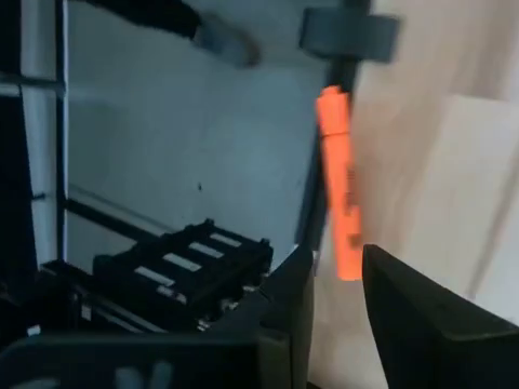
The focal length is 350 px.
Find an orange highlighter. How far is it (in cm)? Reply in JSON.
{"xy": [332, 101], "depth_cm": 21.2}
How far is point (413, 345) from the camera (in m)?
0.068
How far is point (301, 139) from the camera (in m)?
1.157
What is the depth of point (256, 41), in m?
1.145
